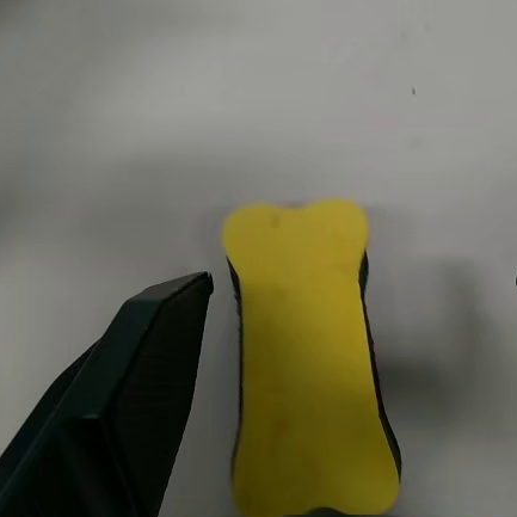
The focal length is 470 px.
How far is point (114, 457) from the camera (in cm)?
6.1
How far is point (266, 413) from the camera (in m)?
0.097
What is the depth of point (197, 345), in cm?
8.9
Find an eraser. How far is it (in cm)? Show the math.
Location: (308, 356)
Opposite edges: (301, 206), (318, 508)
Apparent span = √((318 - 301)² + (508 - 206)²) = 302 px
Actual span ≈ 6.8 cm
Depth = focal length × actual span / apparent span = 470 × 6.8 / 302 = 10.6 cm
